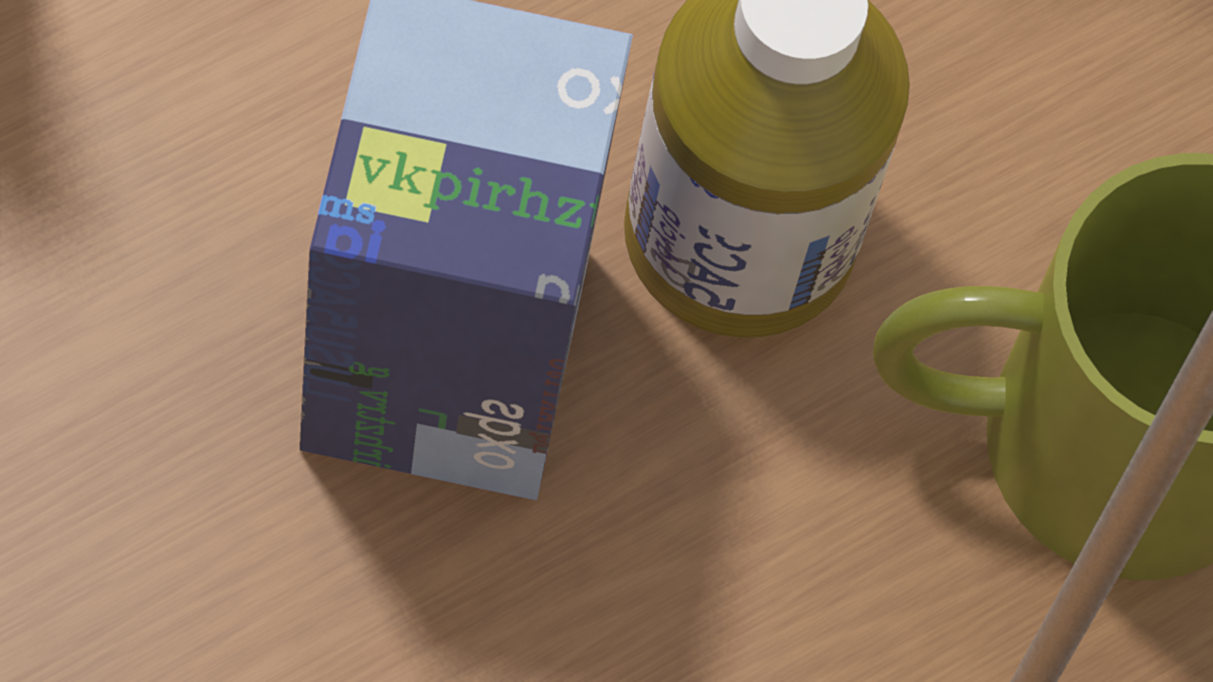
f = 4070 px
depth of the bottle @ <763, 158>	0.976 metres
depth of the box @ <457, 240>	0.928 metres
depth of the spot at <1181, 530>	1.010 metres
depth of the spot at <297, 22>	1.085 metres
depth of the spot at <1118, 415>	0.963 metres
